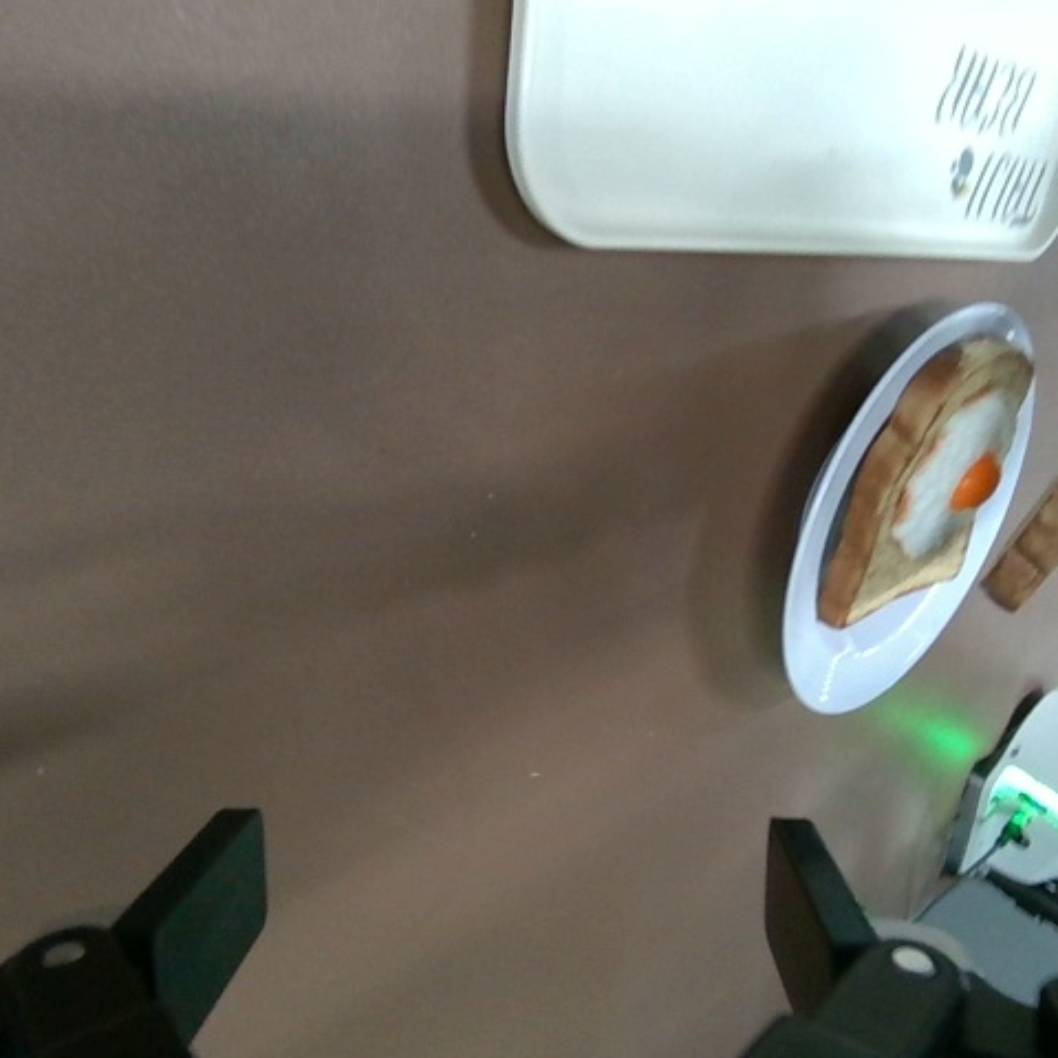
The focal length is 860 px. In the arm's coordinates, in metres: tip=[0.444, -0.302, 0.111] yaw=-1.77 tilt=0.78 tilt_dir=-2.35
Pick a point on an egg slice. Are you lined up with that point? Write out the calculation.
Egg slice: pixel (940, 477)
Spot straight below the gripper: (274, 616)
Error right in the picture ~ 0.294 m
Error up in the picture ~ -0.028 m (measured in the arm's xy plane; from this camera angle, the point appears above the landing spot)
Picture right, in the arm's axes = (cos(yaw), sin(yaw)) = (cos(-1.77), sin(-1.77)) = (-0.198, -0.980)
Picture up, in the arm's axes = (-sin(yaw), cos(yaw)) = (0.980, -0.198)
Move = error right * picture right + error up * picture up = 0.294 * (-0.198, -0.980) + (-0.028) * (0.980, -0.198) = (-0.086, -0.283) m
Goal = tip + move = (0.444, -0.302) + (-0.086, -0.283) = (0.358, -0.585) m
Length of the move = sqrt((-0.086)**2 + (-0.283)**2) = 0.296 m
Lined up (within 0.02 m)? 0.296 >= 0.02, so no
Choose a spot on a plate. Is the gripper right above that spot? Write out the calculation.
Plate: pixel (858, 662)
Spot straight below the gripper: (274, 616)
Error right in the picture ~ 0.290 m
Error up in the picture ~ -0.142 m
Picture right, in the arm's axes = (cos(yaw), sin(yaw)) = (cos(-1.77), sin(-1.77)) = (-0.198, -0.980)
Picture up, in the arm's axes = (-sin(yaw), cos(yaw)) = (0.980, -0.198)
Move = error right * picture right + error up * picture up = 0.290 * (-0.198, -0.980) + (-0.142) * (0.980, -0.198) = (-0.197, -0.256) m
Goal = tip + move = (0.444, -0.302) + (-0.197, -0.256) = (0.247, -0.558) m
Length of the move = sqrt((-0.197)**2 + (-0.256)**2) = 0.323 m
Lined up (within 0.02 m)? 0.323 >= 0.02, so no
